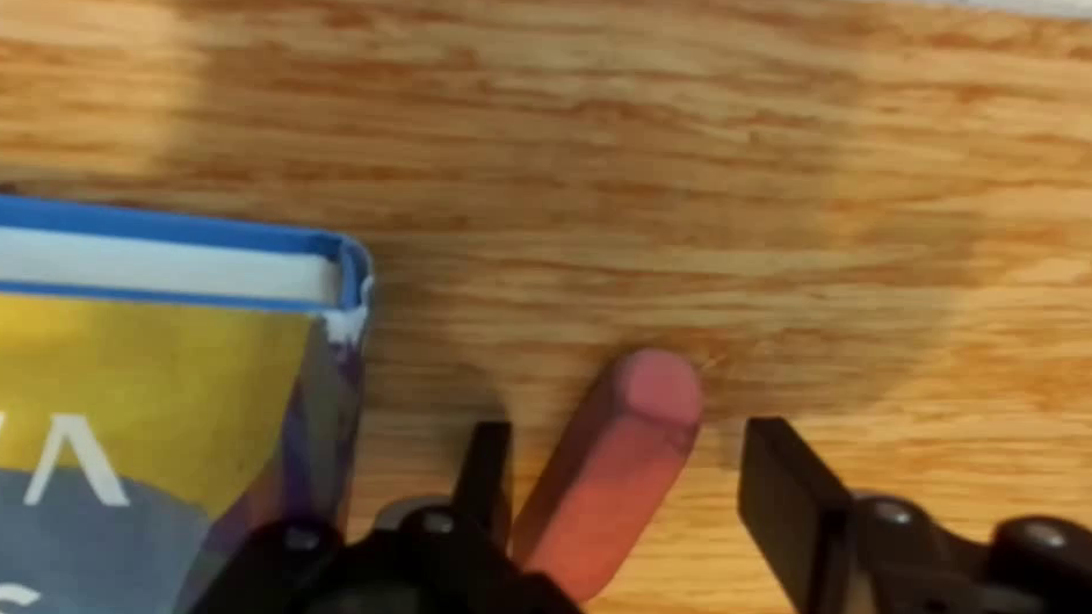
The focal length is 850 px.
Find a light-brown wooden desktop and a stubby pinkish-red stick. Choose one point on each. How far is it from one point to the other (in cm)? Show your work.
Light-brown wooden desktop: pixel (537, 131), depth: about 13.6 cm
Stubby pinkish-red stick: pixel (610, 484), depth: about 15.7 cm
Offset in the image plane: about 6.1 cm
Depth offset = 15.7 - 13.6 = 2.1 cm
Distance = sqrt(offset in the image plane^2 + depth offset^2) = sqrt(6.1^2 + 2.1^2) = 6.5 cm
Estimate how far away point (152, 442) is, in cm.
11.5
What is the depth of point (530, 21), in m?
0.127
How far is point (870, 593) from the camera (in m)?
0.100
